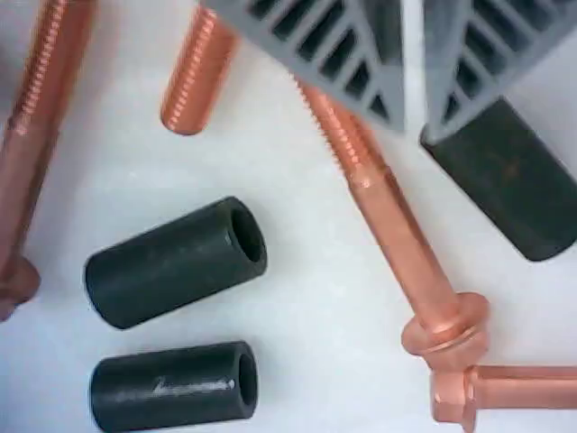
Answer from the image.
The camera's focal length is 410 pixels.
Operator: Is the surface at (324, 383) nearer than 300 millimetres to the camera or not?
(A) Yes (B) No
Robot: (A) Yes
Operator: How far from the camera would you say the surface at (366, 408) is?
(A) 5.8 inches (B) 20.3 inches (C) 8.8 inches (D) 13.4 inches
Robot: (A) 5.8 inches
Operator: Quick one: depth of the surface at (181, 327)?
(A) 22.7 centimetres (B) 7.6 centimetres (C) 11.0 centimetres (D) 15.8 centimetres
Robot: (D) 15.8 centimetres
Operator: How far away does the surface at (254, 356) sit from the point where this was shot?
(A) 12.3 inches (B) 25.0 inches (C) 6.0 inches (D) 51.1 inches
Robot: (C) 6.0 inches
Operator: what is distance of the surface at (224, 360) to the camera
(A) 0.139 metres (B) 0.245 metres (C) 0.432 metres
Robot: (A) 0.139 metres
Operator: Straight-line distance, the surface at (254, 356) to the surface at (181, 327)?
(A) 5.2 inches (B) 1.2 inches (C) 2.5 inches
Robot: (B) 1.2 inches
